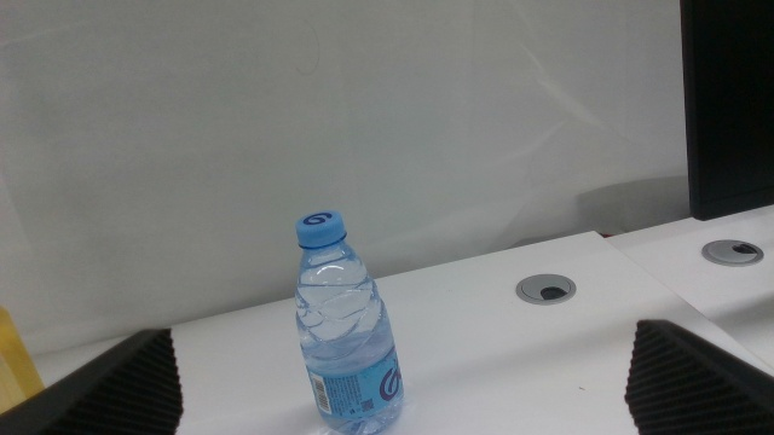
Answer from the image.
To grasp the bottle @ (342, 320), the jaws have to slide left.
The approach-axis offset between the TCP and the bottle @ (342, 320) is 225 mm.
